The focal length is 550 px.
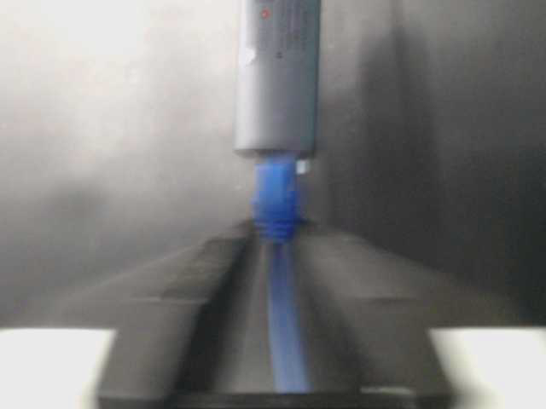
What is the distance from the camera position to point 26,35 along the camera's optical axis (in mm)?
248

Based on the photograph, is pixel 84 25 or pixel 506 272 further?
pixel 84 25

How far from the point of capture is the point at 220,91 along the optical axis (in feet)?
0.76

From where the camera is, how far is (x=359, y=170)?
0.708 feet

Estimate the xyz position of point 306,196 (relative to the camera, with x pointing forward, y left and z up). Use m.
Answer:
(0.217, -0.015, 0.006)

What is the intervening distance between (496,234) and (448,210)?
1.9 cm

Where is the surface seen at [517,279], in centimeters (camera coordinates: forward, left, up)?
(20.1, -9.0, -2.4)

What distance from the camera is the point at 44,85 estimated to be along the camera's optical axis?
9.51 inches

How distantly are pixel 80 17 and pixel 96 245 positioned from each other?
104 mm

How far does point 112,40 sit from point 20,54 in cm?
4.2

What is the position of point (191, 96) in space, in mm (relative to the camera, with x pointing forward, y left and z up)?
(232, 33, 48)

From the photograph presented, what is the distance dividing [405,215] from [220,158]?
0.251 ft

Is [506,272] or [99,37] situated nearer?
[506,272]

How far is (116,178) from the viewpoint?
0.23 m

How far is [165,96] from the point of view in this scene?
23.3 centimetres

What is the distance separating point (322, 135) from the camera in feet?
0.72

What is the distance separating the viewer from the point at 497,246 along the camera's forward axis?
204 millimetres

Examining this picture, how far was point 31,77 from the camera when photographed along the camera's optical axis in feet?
0.80

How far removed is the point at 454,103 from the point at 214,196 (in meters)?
0.10
